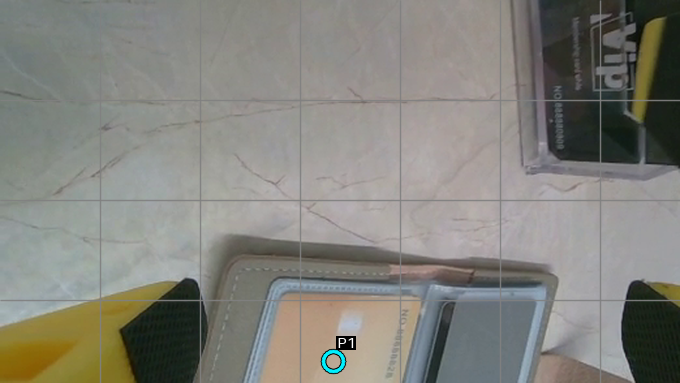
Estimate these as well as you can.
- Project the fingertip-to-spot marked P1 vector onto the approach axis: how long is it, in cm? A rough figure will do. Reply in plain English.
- 5 cm in the pointing direction.
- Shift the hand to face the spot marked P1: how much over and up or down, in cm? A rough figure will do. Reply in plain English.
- 3 cm to the left and 7 cm down should do it.
